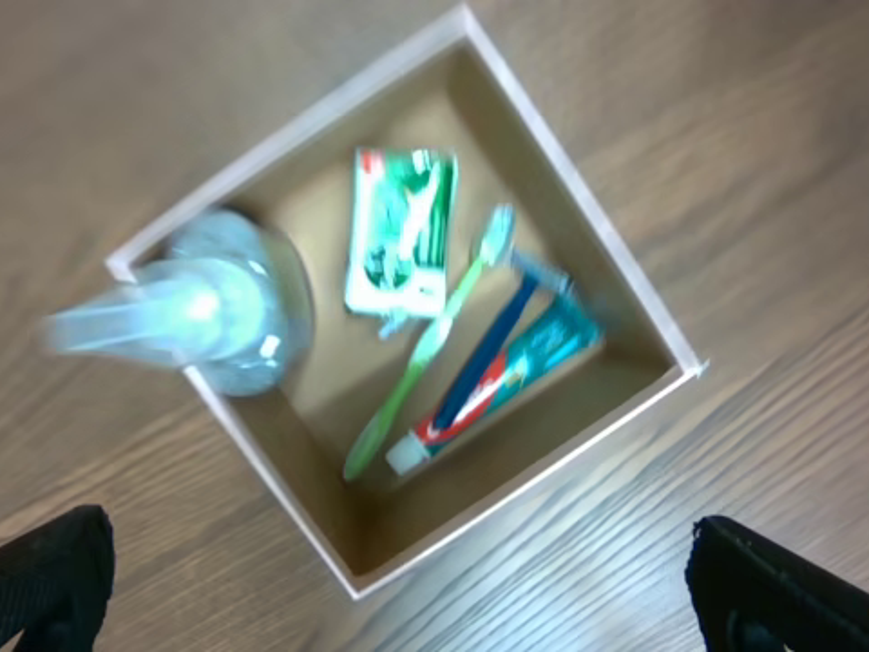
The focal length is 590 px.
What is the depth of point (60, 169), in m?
0.346
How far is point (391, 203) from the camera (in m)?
0.322
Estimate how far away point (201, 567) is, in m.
0.367
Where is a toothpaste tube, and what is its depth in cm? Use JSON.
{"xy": [562, 334], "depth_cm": 35.4}
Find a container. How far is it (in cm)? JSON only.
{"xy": [314, 417], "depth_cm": 36.1}
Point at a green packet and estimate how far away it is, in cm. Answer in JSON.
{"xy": [406, 180], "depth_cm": 32.2}
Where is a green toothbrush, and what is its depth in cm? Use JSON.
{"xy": [498, 232], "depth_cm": 35.2}
